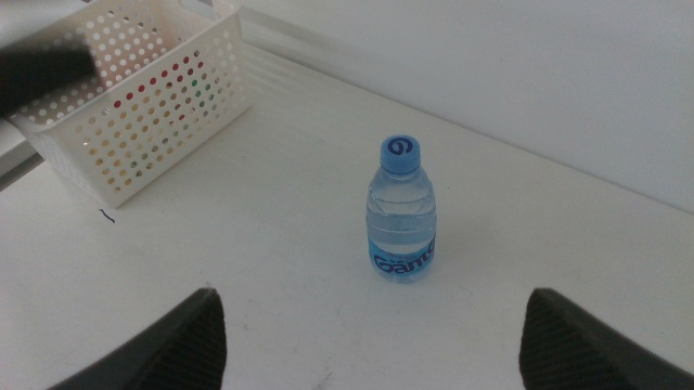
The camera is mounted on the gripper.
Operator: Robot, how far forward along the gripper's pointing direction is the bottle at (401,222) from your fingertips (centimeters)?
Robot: 28.1
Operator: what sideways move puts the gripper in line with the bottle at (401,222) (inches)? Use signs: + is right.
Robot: 1.6
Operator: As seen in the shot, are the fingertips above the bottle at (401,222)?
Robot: no
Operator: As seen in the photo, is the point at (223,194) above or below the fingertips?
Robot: above
